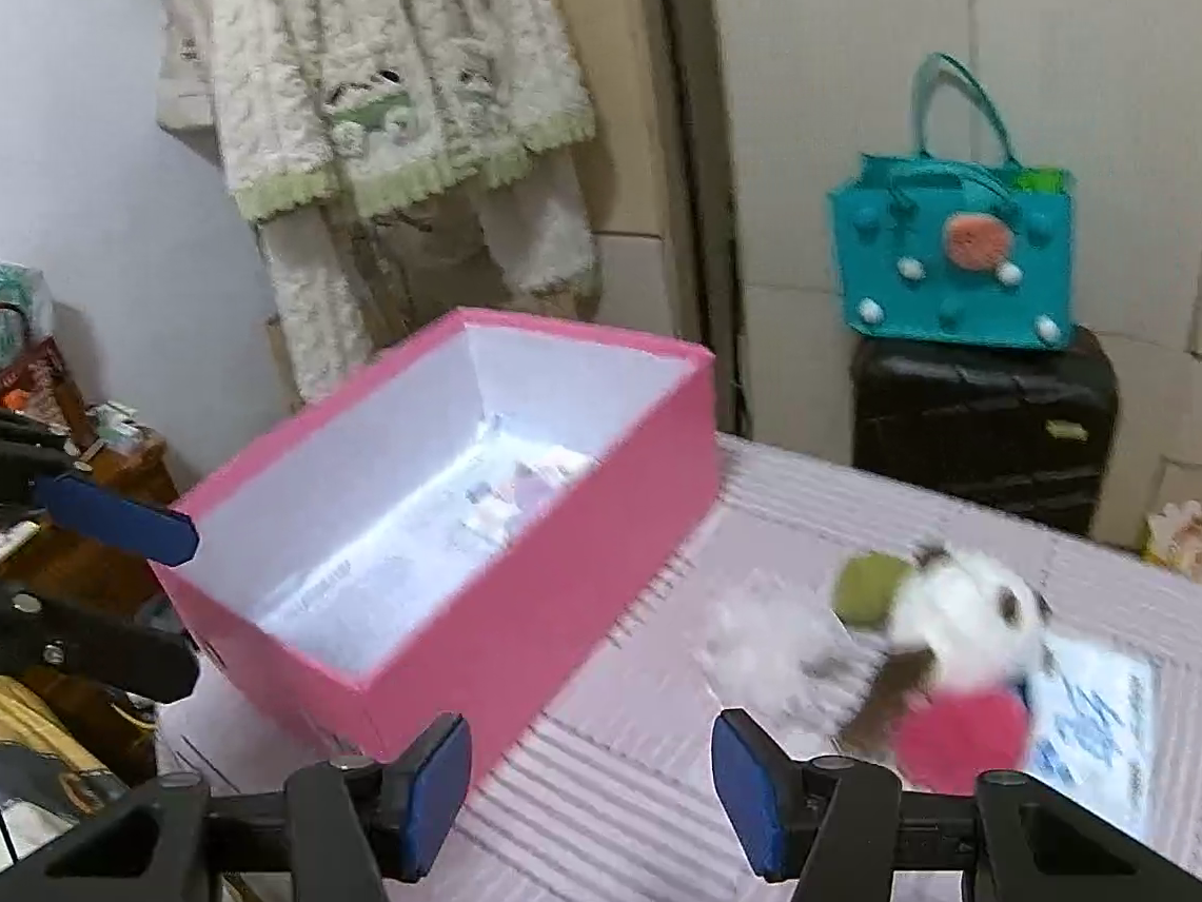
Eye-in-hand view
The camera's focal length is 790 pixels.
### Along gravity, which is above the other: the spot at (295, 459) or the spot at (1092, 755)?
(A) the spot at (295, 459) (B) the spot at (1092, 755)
A

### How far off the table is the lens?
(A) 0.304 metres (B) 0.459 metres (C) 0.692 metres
A

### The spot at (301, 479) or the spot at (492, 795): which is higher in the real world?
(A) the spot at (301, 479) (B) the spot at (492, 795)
A

